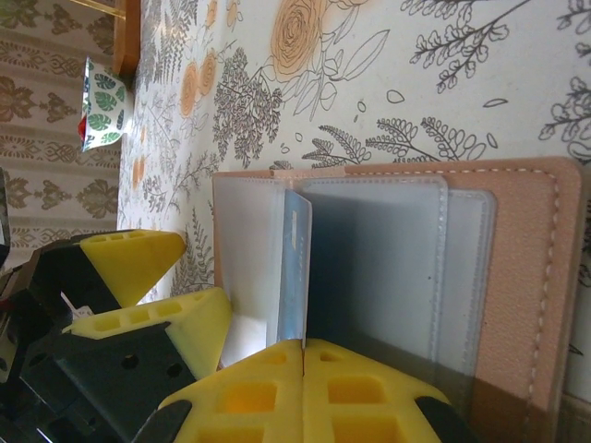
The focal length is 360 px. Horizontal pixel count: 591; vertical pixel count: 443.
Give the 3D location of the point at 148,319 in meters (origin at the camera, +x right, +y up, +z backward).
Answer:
(-0.059, -0.039, -0.141)

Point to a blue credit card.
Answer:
(295,268)

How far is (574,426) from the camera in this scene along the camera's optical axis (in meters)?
0.062

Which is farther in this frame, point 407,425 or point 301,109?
point 301,109

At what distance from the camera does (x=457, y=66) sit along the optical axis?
0.275 ft

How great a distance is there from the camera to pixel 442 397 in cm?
6.4

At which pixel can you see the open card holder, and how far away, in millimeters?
(522, 278), 68 millimeters

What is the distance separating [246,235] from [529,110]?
12.1 cm

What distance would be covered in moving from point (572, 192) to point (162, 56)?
0.367 meters

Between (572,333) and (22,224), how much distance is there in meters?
0.696

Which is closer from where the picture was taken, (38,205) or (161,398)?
(161,398)

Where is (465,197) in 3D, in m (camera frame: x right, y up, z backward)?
(0.036, 0.005, -0.078)

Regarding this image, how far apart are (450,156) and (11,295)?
0.199 metres

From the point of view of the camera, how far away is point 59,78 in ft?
1.907

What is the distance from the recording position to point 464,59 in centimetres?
8.2

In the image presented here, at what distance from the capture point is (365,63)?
11.0 cm

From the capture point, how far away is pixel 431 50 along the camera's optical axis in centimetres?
9.0

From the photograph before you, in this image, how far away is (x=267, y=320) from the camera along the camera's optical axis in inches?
5.83

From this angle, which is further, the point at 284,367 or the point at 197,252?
the point at 197,252
